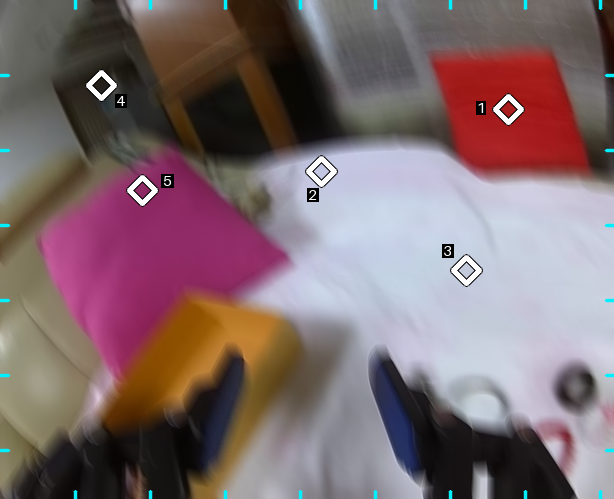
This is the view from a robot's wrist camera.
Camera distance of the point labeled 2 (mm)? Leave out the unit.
601
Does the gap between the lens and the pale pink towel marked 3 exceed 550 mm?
no
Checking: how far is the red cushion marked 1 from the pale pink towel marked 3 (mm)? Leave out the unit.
543
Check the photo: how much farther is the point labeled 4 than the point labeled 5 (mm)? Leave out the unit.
2677
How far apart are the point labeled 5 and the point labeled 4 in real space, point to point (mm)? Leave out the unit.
4673
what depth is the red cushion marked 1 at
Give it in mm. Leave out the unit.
551
